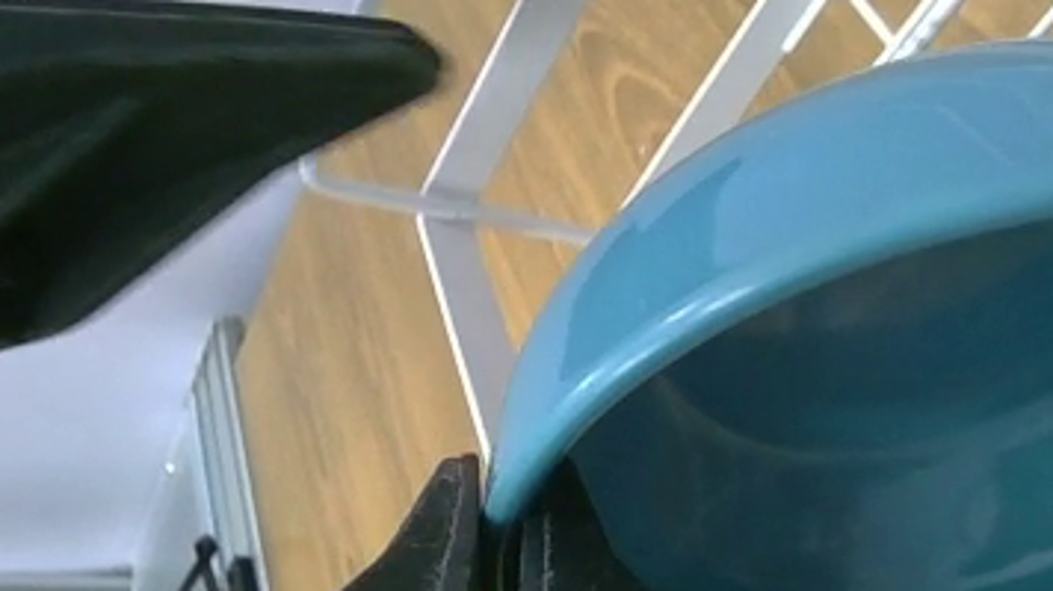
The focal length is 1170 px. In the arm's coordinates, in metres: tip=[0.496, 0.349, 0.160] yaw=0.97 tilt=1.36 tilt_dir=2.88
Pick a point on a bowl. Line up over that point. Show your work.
Bowl: pixel (1030, 364)
Spot straight below the gripper: (803, 508)
Offset right in the image: about 0.027 m
Offset up in the image: about 0.019 m
Image right, in the arm's axes = (cos(yaw), sin(yaw)) = (cos(0.97), sin(0.97)) = (0.565, 0.825)
Image up, in the arm's axes = (-sin(yaw), cos(yaw)) = (-0.825, 0.565)
Move = offset right * image right + offset up * image up = 0.027 * (0.565, 0.825) + 0.019 * (-0.825, 0.565) = (0.000, 0.033) m
Goal = tip + move = (0.496, 0.349) + (0.000, 0.033) = (0.496, 0.382) m
Length of the move = sqrt(0.000^2 + 0.033^2) = 0.033 m
Lined up before moving (within 0.02 m)? 0.033 >= 0.02, so no
